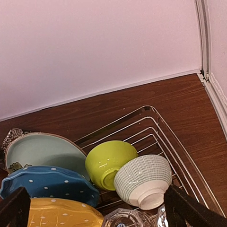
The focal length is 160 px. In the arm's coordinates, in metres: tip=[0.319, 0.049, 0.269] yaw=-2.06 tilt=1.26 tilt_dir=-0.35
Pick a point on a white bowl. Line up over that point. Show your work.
White bowl: at (144, 179)
Going straight down, the gripper lands at: (140, 220)
Error right in the picture ≈ 0.015 m
Error up in the picture ≈ 0.063 m
Picture right, in the arm's axes = (cos(yaw), sin(yaw)) = (cos(-2.06), sin(-2.06)) = (-0.470, -0.883)
Picture up, in the arm's axes = (-sin(yaw), cos(yaw)) = (0.883, -0.470)
Move = error right × picture right + error up × picture up = 0.015 × (-0.470, -0.883) + 0.063 × (0.883, -0.470) = (0.049, -0.043) m
Target = tip + move = (0.319, 0.049) + (0.049, -0.043) = (0.368, 0.006) m
Length of the move = √(0.049² + (-0.043)²) = 0.065 m
Lined up before the move (within 0.02 m)? 0.065 ≥ 0.02, so no
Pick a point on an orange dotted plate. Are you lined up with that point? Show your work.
Orange dotted plate: at (64, 214)
Going straight down, the gripper lands at: (140, 220)
Error right in the picture ≈ -0.097 m
Error up in the picture ≈ 0.013 m
Picture right, in the arm's axes = (cos(yaw), sin(yaw)) = (cos(-2.06), sin(-2.06)) = (-0.470, -0.883)
Picture up, in the arm's axes = (-sin(yaw), cos(yaw)) = (0.883, -0.470)
Move = error right × picture right + error up × picture up = -0.097 × (-0.470, -0.883) + 0.013 × (0.883, -0.470) = (0.057, 0.080) m
Target = tip + move = (0.319, 0.049) + (0.057, 0.080) = (0.376, 0.129) m
Length of the move = √(0.057² + 0.080²) = 0.098 m
Lined up (within 0.02 m)? 0.098 ≥ 0.02, so no
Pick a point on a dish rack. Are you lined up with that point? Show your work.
Dish rack: at (163, 126)
Going straight down, the gripper lands at: (140, 220)
Error right in the picture ≈ 0.081 m
Error up in the picture ≈ 0.230 m
Picture right, in the arm's axes = (cos(yaw), sin(yaw)) = (cos(-2.06), sin(-2.06)) = (-0.470, -0.883)
Picture up, in the arm's axes = (-sin(yaw), cos(yaw)) = (0.883, -0.470)
Move = error right × picture right + error up × picture up = 0.081 × (-0.470, -0.883) + 0.230 × (0.883, -0.470) = (0.165, -0.180) m
Target = tip + move = (0.319, 0.049) + (0.165, -0.180) = (0.484, -0.131) m
Length of the move = √(0.165² + (-0.180)²) = 0.244 m
Lined up (within 0.02 m)? 0.244 ≥ 0.02, so no
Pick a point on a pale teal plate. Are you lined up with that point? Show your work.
Pale teal plate: at (43, 151)
Going straight down, the gripper lands at: (140, 220)
Error right in the picture ≈ -0.167 m
Error up in the picture ≈ 0.142 m
Picture right, in the arm's axes = (cos(yaw), sin(yaw)) = (cos(-2.06), sin(-2.06)) = (-0.470, -0.883)
Picture up, in the arm's axes = (-sin(yaw), cos(yaw)) = (0.883, -0.470)
Move = error right × picture right + error up × picture up = -0.167 × (-0.470, -0.883) + 0.142 × (0.883, -0.470) = (0.204, 0.081) m
Target = tip + move = (0.319, 0.049) + (0.204, 0.081) = (0.523, 0.130) m
Length of the move = √(0.204² + 0.081²) = 0.219 m
Lined up (within 0.02 m)? 0.219 ≥ 0.02, so no
